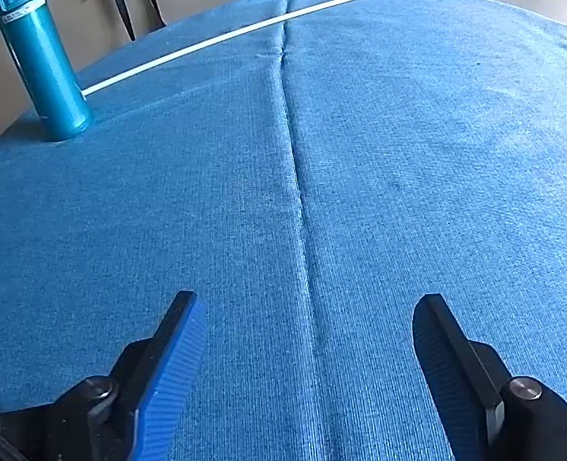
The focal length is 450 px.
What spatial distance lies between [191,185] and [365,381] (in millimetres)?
231

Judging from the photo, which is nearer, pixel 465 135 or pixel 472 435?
pixel 472 435

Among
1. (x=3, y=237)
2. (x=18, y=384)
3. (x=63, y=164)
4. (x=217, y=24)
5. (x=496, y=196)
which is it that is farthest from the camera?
(x=217, y=24)

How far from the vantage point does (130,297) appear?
313mm

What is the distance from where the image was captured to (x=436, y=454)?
0.205m

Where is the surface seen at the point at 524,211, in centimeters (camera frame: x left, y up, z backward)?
(-18.0, 1.0, -30.2)

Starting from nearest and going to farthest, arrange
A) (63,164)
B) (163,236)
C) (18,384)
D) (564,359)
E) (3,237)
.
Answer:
(564,359)
(18,384)
(163,236)
(3,237)
(63,164)

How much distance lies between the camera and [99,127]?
49.7 cm

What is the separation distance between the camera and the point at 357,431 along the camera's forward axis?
0.224 metres

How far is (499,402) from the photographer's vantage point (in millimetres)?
75

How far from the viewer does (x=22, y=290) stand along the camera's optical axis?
333 millimetres

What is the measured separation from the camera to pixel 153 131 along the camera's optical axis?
467mm

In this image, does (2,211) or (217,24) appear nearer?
(2,211)

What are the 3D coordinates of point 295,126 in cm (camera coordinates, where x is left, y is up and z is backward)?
(-1.2, 10.0, -42.5)

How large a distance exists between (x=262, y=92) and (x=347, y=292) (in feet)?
0.930

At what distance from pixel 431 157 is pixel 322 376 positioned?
0.210 metres

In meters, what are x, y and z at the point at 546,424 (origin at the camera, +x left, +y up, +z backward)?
(-0.046, -0.036, -0.065)

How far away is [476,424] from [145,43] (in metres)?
0.735

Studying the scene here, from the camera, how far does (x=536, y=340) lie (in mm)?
235

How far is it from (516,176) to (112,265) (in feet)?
1.089

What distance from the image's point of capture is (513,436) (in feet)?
0.228

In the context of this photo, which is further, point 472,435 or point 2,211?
point 2,211

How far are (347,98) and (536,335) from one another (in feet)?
1.003
